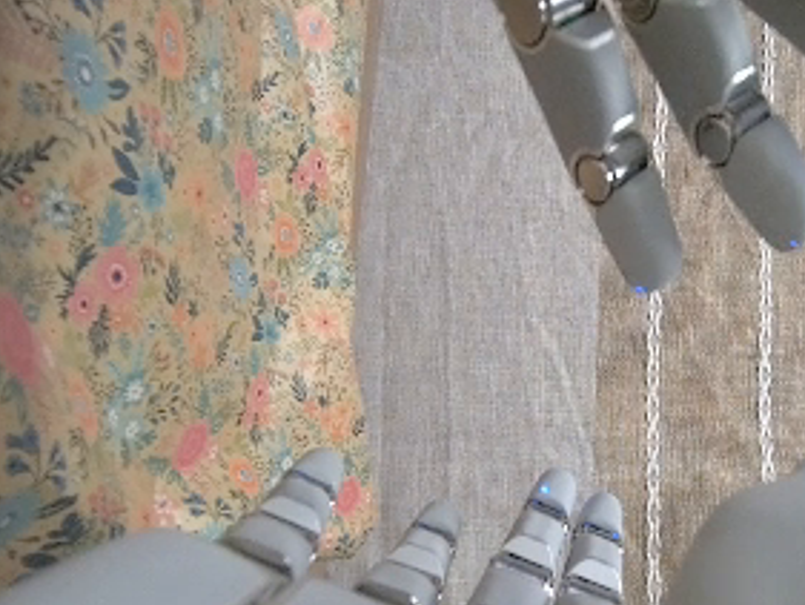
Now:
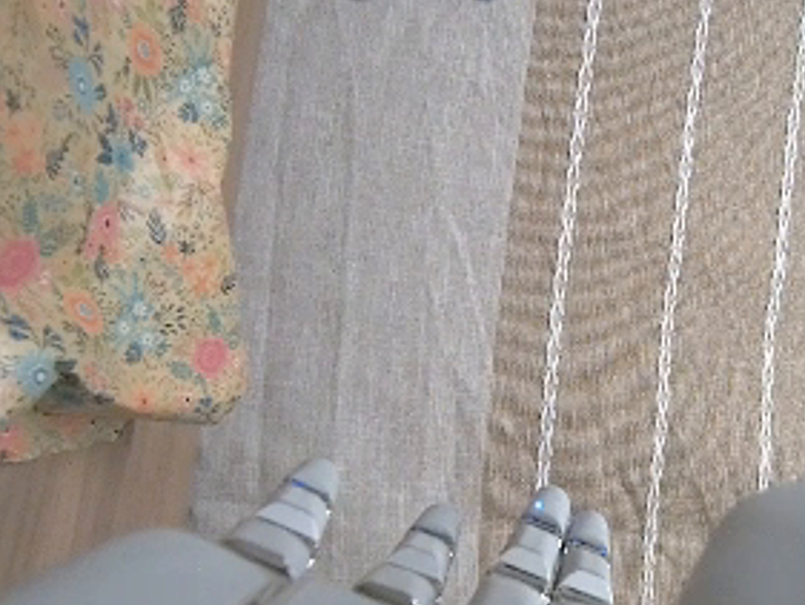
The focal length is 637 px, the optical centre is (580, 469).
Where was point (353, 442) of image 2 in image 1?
[467, 553]
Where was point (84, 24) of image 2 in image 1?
[240, 226]
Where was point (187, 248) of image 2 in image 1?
[324, 401]
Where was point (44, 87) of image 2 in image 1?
[214, 289]
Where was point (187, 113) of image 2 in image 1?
[320, 281]
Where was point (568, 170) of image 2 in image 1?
hidden
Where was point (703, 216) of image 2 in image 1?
[789, 289]
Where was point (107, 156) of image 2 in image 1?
[259, 333]
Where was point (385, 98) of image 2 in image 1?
[474, 227]
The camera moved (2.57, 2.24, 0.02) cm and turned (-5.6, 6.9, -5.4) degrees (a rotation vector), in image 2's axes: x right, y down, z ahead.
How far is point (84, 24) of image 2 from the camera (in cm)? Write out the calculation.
In image 1: (240, 226)
Lens distortion: small, but non-square pixels can throw off triangulation
Depth by eye ~ 26.5 cm
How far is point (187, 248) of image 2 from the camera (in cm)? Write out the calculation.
In image 1: (324, 401)
Lens distortion: small, but non-square pixels can throw off triangulation
Depth by eye ~ 33.9 cm
